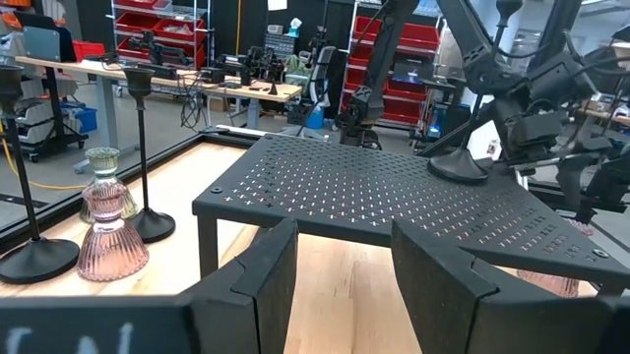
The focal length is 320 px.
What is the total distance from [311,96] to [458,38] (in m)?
2.96

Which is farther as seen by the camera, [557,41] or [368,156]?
[557,41]

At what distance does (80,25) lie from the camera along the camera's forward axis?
179.76 inches

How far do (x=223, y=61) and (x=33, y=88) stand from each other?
1.42 metres

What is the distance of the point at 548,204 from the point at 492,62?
42.1cm

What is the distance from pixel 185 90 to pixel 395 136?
3106mm

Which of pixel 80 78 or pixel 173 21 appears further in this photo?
pixel 173 21

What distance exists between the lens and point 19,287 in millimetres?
307

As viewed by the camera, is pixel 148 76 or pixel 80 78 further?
pixel 80 78

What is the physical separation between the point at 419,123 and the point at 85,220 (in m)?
4.52

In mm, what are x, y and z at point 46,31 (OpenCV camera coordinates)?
(-1747, -954, 2034)

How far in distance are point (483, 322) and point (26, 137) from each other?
3.18m

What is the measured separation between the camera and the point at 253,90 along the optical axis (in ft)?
6.70

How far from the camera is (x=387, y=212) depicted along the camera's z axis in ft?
0.86

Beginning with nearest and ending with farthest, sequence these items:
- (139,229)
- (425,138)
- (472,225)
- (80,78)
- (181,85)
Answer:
(472,225), (139,229), (181,85), (80,78), (425,138)

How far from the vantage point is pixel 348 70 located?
4406 millimetres

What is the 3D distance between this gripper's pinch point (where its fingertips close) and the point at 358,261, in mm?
328

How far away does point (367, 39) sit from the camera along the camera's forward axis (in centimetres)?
430.0

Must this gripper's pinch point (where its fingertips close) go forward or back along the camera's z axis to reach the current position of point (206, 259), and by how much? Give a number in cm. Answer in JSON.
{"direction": "forward", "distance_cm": 14.7}

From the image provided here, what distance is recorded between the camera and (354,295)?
361mm

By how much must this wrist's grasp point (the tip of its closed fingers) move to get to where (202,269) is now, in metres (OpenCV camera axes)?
(-0.104, 0.055, 0.149)

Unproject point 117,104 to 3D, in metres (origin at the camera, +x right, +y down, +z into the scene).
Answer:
(-2.570, -0.965, 4.056)

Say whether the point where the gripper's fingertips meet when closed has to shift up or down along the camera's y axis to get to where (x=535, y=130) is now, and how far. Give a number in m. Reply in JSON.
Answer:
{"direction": "up", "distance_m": 0.087}

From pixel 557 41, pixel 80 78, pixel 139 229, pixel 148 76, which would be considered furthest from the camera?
pixel 80 78

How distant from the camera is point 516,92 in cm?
50.0

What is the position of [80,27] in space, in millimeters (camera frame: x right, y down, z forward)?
(-3448, -2221, 4573)

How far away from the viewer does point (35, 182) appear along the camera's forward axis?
2.13 m
